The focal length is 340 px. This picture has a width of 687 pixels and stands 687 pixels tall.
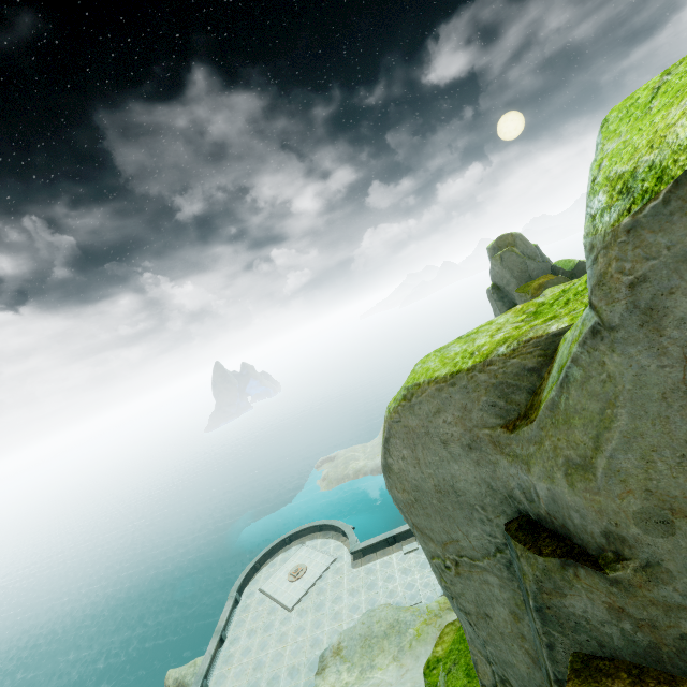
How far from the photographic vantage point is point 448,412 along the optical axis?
2.68 metres

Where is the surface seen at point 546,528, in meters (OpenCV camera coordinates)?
(1.26, 1.15, 2.12)

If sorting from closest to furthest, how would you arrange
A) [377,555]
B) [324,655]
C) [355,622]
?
[324,655] < [355,622] < [377,555]

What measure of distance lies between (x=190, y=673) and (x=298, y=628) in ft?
41.0

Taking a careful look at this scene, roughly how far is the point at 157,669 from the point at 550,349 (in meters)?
78.7

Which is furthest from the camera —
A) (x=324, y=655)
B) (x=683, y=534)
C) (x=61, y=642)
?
(x=61, y=642)

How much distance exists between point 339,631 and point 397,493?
28118 mm

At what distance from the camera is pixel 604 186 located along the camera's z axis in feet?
5.62

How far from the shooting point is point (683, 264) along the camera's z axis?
4.38ft

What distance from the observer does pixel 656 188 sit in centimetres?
138

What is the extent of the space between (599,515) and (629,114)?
2202 mm

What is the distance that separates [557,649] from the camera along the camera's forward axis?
198 cm

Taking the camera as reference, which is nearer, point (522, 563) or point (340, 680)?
point (522, 563)

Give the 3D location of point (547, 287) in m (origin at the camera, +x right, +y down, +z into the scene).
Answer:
(11.89, -3.28, 19.97)

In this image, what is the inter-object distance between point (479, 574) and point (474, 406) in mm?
1547

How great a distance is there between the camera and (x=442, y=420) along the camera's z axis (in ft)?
8.95

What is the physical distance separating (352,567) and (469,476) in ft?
107

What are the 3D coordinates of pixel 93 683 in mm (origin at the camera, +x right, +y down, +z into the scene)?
(-38712, 52698, 53281)

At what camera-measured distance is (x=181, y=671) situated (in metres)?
30.0

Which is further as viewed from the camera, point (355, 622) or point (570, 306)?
point (355, 622)

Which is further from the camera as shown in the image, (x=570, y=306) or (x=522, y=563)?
(x=570, y=306)

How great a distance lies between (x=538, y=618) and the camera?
2041 mm

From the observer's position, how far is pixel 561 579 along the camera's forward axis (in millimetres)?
1862
